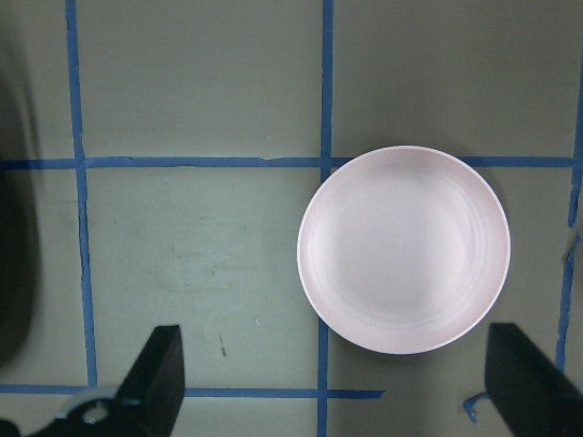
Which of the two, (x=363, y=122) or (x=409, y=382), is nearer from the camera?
(x=363, y=122)

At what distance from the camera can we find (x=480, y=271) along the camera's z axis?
476 millimetres

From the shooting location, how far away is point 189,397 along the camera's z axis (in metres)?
0.522

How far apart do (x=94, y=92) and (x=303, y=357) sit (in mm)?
328

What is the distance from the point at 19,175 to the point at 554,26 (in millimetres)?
518

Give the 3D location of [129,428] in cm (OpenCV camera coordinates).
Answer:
(-3.0, 3.9, 9.4)

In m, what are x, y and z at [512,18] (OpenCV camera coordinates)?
(0.199, -0.180, 0.450)

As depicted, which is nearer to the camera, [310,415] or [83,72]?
[83,72]

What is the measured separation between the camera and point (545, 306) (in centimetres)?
49.2

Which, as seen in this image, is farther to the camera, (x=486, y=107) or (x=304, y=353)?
(x=304, y=353)

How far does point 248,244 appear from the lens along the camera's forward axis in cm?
49.3

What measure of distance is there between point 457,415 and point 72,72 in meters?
0.505

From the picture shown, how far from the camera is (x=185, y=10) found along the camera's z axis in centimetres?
46.0

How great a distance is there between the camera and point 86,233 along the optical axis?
497 mm

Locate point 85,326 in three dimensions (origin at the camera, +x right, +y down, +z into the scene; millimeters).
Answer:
(-208, 109, 513)

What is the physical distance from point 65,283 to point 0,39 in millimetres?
239

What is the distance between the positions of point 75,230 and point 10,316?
115mm

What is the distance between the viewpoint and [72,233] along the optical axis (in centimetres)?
49.8

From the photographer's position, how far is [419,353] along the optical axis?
1.656ft

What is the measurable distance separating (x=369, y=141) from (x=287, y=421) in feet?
0.970

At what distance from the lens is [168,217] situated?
49.2 cm
